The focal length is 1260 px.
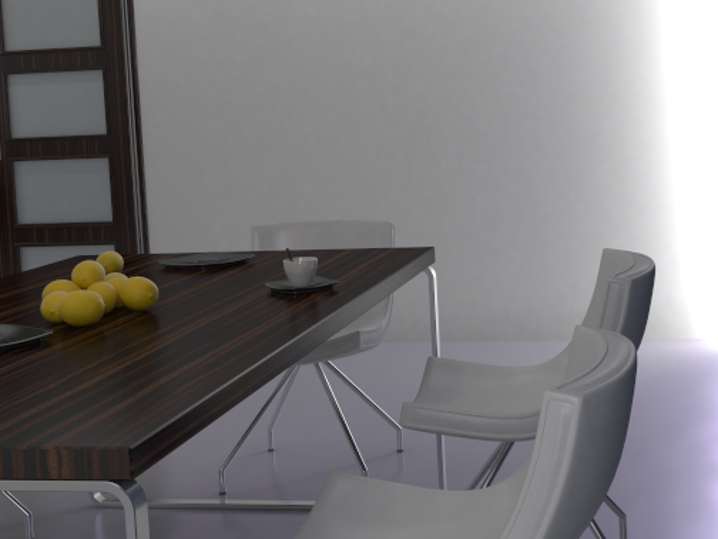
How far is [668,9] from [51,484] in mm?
4617

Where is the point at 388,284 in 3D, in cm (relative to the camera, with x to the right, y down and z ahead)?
(7, 4, 315)

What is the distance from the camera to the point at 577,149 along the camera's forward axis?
5.94m

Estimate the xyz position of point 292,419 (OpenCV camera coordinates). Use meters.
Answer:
(-0.25, 0.57, 4.95)

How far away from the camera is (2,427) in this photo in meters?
1.91

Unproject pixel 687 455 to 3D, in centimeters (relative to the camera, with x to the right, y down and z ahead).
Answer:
(108, 61, 414)

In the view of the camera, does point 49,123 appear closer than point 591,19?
No

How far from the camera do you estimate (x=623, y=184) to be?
591cm

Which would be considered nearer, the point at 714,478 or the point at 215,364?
the point at 215,364

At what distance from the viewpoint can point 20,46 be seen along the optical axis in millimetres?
6643

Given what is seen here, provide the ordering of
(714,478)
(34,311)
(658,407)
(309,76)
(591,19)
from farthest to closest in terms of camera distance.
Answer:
1. (309,76)
2. (591,19)
3. (658,407)
4. (714,478)
5. (34,311)

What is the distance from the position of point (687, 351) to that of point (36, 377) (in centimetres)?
400

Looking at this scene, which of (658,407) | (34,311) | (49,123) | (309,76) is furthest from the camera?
(49,123)

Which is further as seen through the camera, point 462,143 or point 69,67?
point 69,67

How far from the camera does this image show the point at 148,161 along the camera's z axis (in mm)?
6516

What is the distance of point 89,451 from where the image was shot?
1766mm

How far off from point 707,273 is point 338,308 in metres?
3.56

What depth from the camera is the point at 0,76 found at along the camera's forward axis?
668 centimetres

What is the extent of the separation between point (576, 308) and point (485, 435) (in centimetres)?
322

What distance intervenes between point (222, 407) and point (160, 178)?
4.56 metres

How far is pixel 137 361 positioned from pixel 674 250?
4.06 m

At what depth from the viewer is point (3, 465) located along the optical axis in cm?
180

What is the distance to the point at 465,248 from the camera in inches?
243
